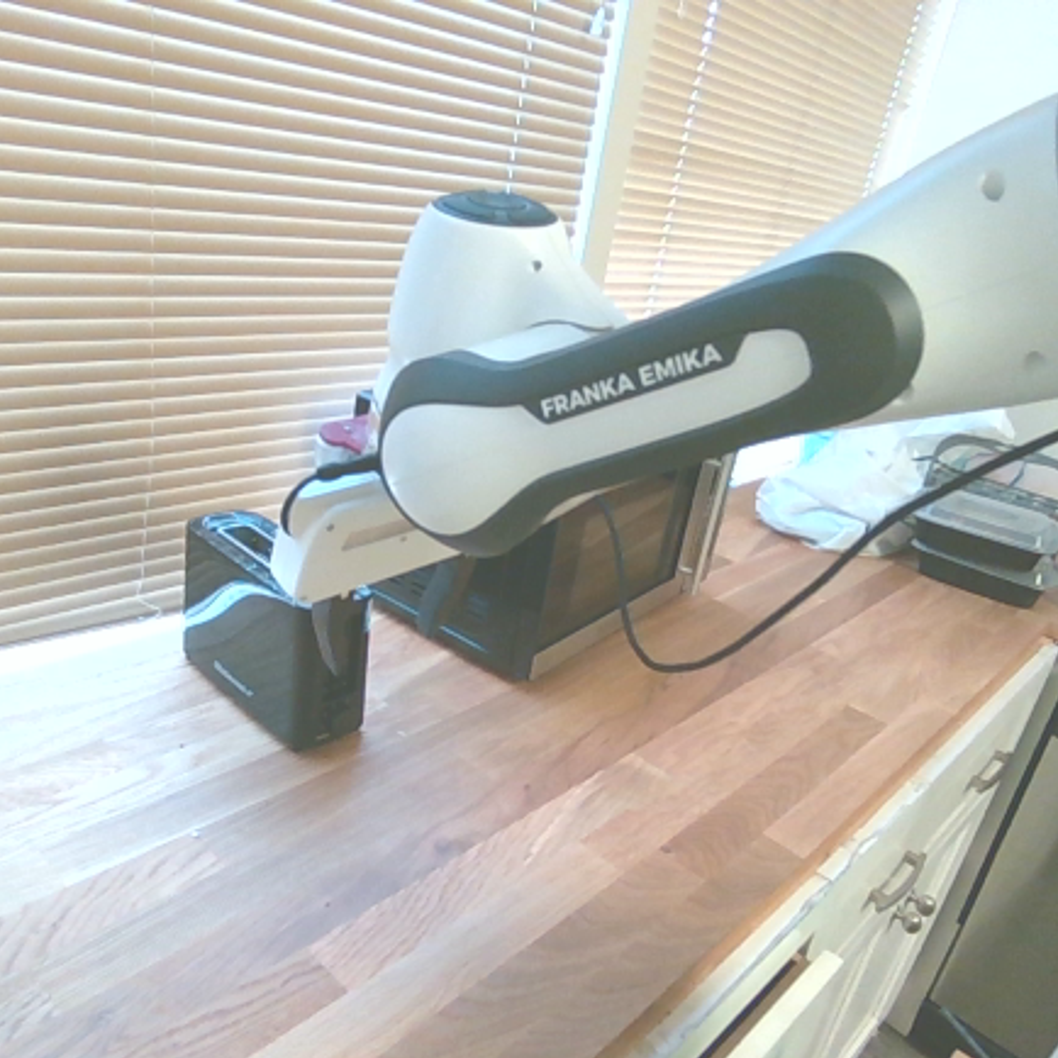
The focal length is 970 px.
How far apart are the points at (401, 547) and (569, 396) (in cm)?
26.1
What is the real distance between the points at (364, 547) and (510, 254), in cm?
20.9
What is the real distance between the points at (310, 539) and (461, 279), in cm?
17.9
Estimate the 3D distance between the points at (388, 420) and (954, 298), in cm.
24.9
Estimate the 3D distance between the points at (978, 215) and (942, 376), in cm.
5.6
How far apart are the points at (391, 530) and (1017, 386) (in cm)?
37.8
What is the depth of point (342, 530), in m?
0.596
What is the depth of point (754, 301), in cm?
36.3
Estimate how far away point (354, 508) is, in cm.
59.0
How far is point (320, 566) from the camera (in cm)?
60.5
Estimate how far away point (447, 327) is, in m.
0.527
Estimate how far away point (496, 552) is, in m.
0.471
